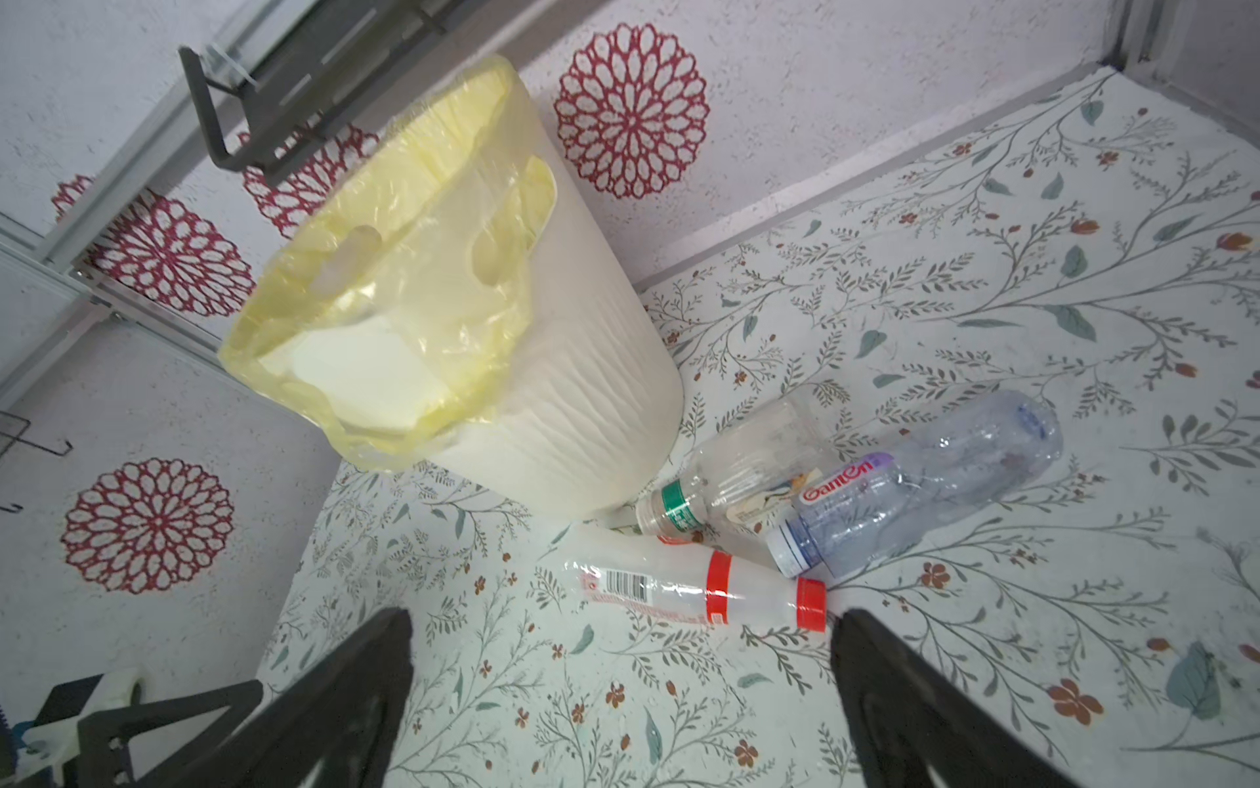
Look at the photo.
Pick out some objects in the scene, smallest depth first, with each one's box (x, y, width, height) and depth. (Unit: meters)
- white trash bin: [220, 56, 463, 461], 0.231 m
- clear plastic bottle: [766, 391, 296, 187], 0.265 m
- white bottle with red cap: [559, 525, 268, 107], 0.318 m
- clear plastic bottle: [635, 388, 200, 148], 0.320 m

